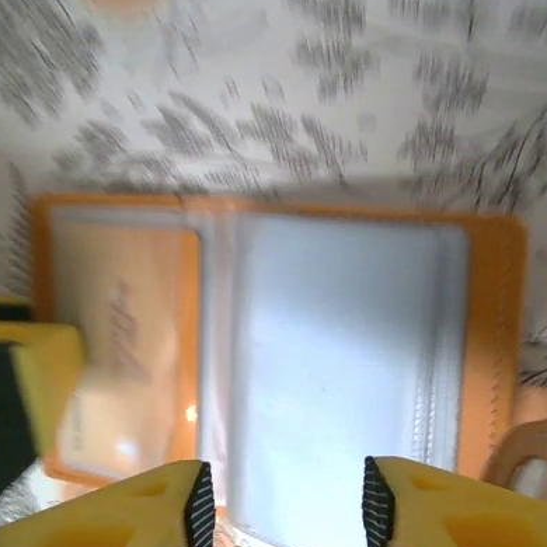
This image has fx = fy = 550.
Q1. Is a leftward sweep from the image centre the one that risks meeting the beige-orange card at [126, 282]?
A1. yes

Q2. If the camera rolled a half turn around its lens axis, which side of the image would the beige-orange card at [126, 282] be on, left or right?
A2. right

